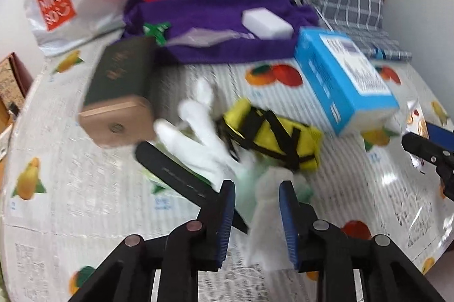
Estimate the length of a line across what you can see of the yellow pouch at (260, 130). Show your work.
True size ~ 9.8 cm
Edge pixels: (223, 115), (318, 155)
Size in the image = sqrt((318 - 223)**2 + (155 - 115)**2) = 103 px
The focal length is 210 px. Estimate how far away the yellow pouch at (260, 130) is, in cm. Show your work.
Distance = focal length * true size / size in the image = 210 * 9.8 / 103 = 20.0 cm
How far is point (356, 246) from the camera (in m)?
0.07
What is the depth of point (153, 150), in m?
0.16
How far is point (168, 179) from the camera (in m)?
0.16
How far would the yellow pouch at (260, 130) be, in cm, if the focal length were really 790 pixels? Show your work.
Distance = focal length * true size / size in the image = 790 * 9.8 / 103 = 75.2 cm
